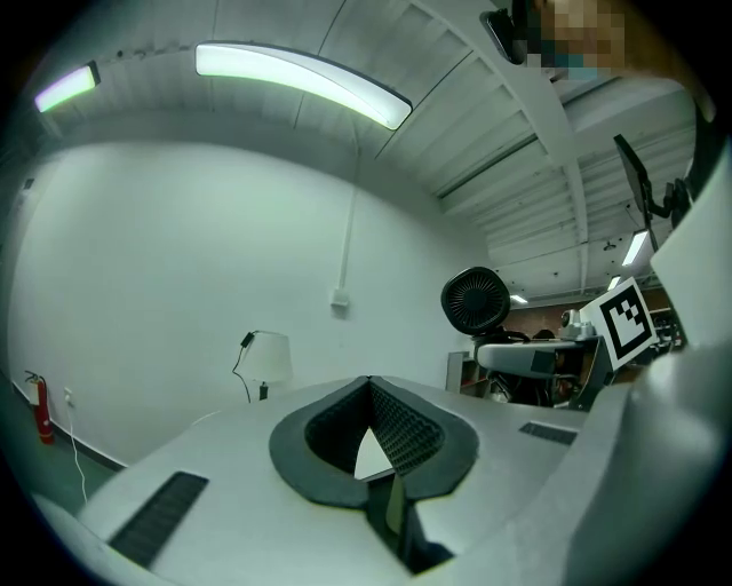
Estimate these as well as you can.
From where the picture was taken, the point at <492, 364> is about 13.8 cm away.
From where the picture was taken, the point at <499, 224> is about 186.2 cm away.
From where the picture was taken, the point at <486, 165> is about 111.3 cm away.
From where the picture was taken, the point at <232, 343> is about 67.0 cm away.
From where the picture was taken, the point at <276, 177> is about 87.2 cm away.
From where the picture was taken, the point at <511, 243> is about 215.2 cm away.
